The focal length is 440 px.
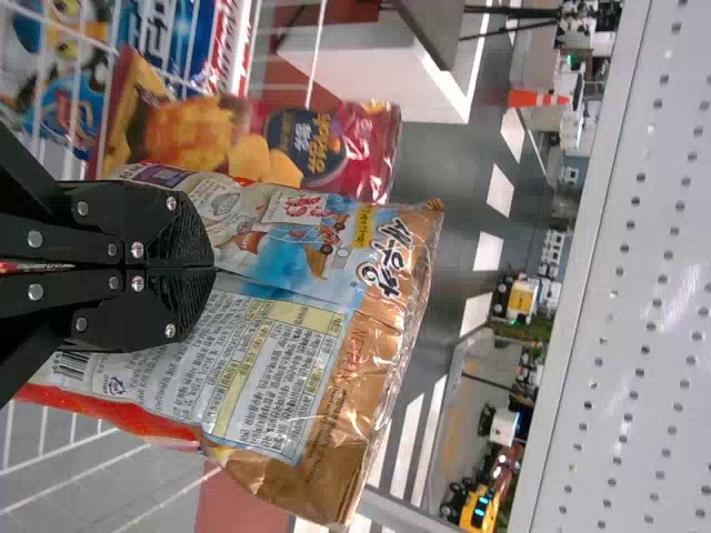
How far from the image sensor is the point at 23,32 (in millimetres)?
419

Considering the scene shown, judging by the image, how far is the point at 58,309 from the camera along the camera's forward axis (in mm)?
109

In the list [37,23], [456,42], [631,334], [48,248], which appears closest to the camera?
[48,248]

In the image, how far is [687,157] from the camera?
27.8cm

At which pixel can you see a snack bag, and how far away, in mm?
[322,366], 156 mm

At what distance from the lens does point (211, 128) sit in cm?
33.2

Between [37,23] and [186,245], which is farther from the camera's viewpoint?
[37,23]

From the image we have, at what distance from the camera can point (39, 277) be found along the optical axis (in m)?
0.095

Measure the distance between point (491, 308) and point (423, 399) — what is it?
2666 mm

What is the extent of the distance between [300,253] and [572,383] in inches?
9.22

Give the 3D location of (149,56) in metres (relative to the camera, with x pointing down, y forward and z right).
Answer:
(-0.199, 0.413, -0.201)

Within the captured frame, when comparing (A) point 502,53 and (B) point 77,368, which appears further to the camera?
(A) point 502,53

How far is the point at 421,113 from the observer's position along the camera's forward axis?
222.8 cm

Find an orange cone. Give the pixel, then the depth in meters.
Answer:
(539, 99), 5.268 meters

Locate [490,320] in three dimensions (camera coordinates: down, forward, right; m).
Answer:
(0.913, 7.054, 2.094)

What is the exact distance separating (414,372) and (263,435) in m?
4.511

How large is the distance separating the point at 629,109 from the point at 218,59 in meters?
0.370

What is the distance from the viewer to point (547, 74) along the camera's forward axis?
516.5cm

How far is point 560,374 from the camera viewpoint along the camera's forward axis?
313 millimetres
